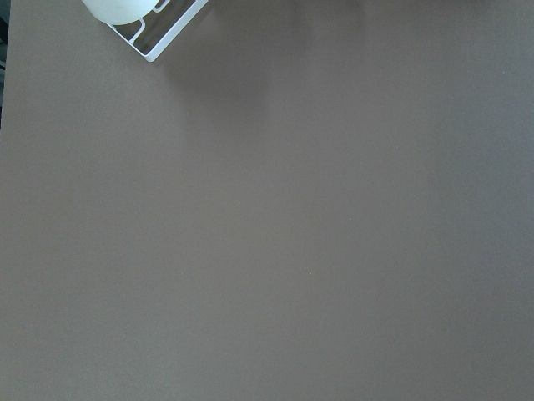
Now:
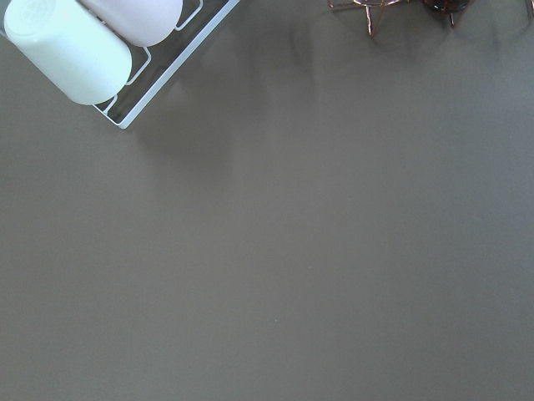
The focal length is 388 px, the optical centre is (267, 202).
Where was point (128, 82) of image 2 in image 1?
[156, 8]
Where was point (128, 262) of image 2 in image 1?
[152, 206]
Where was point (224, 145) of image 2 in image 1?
[259, 84]
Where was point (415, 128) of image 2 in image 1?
[475, 72]
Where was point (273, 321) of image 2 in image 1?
[305, 274]
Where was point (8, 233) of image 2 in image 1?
[26, 170]
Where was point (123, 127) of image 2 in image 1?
[150, 60]
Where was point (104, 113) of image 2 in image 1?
[130, 42]
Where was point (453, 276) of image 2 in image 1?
[506, 235]
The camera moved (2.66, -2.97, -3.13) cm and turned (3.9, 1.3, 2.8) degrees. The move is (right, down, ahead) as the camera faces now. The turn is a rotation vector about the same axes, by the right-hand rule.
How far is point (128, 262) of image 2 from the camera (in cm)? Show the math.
In image 1: (152, 206)
Lens distortion: small
With the camera's turn undone = (152, 206) rotated by (-3.9, -1.3, -2.8) degrees = (143, 238)
Shift in y = 238 - 262 = -24 px
Pixels from centre = 238 - 202 = 36 px
Depth = (focal length * move down - pixels from centre * move ahead) / shift = (388 * (-2.97) - 36 * (-3.13)) / (-24) = (-1152.36 - (-112.68)) / (-24) = -1039.68 / (-24) = 43.3 cm
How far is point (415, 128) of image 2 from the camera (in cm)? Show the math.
In image 1: (475, 72)
Lens distortion: small
With the camera's turn undone = (475, 72) rotated by (-3.9, -1.3, -2.8) degrees = (454, 93)
Shift in x = 454 - 415 = 39 px
Pixels from centre = 454 - 267 = 187 px
Depth = (focal length * move right - pixels from centre * move ahead) / shift = (388 * 2.66 - 187 * (-3.13)) / 39 = (1032.08 - (-585.31)) / 39 = 1617.39 / 39 = 41.5 cm
